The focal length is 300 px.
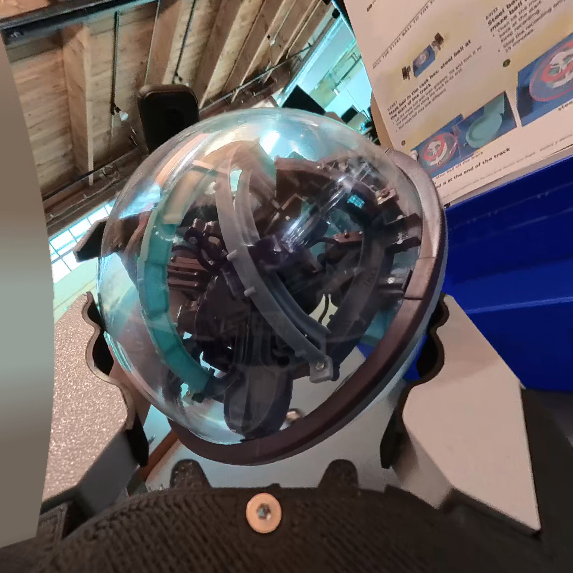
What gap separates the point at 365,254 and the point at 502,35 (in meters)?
0.409

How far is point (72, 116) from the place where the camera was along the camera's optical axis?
3.765 m

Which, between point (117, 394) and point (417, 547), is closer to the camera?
point (417, 547)

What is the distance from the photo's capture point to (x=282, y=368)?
0.096 metres

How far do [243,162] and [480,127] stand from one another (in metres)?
0.393

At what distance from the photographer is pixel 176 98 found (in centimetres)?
23.5

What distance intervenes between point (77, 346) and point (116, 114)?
5696 mm

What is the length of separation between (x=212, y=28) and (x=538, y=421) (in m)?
6.207

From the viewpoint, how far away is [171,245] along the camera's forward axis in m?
0.103

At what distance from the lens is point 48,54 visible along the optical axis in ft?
9.574

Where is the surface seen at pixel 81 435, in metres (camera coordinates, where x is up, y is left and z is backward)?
(-0.033, 0.045, -0.060)

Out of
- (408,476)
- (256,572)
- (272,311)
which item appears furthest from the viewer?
(272,311)

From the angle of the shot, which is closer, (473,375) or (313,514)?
(313,514)

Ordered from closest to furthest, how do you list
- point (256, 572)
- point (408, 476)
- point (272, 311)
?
1. point (256, 572)
2. point (408, 476)
3. point (272, 311)

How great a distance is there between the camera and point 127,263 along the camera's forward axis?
0.105 metres

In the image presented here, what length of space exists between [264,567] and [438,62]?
0.519 meters

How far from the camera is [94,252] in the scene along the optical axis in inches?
5.30

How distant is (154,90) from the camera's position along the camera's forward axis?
22.7 centimetres

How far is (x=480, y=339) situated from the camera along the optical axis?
3.85 inches

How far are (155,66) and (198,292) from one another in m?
5.360

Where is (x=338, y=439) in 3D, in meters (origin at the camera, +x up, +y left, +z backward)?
(-0.184, -0.060, -0.352)

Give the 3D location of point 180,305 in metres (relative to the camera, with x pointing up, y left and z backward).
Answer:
(-0.007, 0.037, -0.100)
